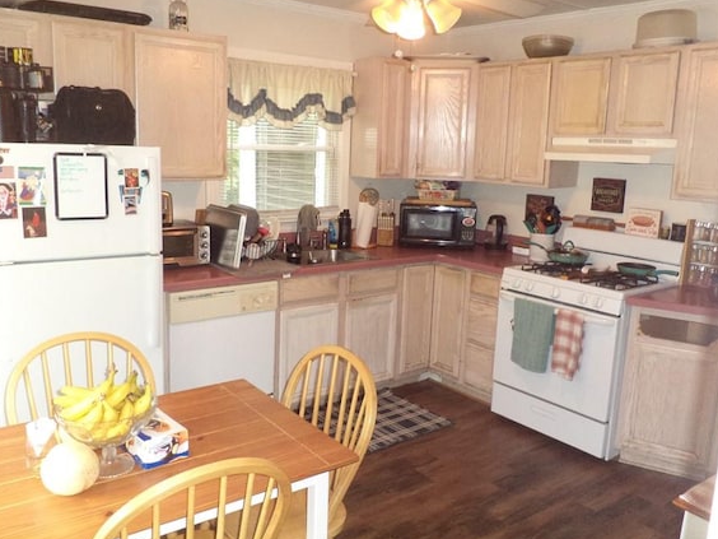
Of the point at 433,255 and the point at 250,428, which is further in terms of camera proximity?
the point at 433,255

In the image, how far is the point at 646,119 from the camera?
357cm

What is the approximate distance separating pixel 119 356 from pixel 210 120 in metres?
1.37

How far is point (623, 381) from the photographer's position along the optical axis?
3.38 metres

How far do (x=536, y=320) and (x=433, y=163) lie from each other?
1.47 meters

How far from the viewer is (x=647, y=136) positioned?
3.57 m

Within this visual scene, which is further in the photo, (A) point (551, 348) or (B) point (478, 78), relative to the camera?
(B) point (478, 78)

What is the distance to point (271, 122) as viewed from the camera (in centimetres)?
415

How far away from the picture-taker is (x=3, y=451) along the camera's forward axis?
5.68 ft

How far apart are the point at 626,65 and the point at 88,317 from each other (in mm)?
3090

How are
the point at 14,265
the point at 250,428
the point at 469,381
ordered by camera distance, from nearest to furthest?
the point at 250,428 → the point at 14,265 → the point at 469,381

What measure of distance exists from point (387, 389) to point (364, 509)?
146 cm

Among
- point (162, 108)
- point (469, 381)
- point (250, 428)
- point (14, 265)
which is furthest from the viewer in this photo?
point (469, 381)

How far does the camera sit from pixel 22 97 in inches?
114

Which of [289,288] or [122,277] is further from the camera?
[289,288]

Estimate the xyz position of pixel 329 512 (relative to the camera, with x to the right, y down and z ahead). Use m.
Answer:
(-0.09, 0.71, 1.92)

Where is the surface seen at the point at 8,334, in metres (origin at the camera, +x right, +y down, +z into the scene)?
(-1.48, 0.27, 2.75)

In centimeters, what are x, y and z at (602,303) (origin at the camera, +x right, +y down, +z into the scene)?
(124, 18, 333)

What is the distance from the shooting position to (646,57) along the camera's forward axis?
3532mm

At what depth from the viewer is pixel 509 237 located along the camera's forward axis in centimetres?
467

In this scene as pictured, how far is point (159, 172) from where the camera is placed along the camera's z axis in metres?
3.05

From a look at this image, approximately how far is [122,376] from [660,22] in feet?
10.9

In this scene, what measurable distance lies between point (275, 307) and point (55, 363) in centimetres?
120
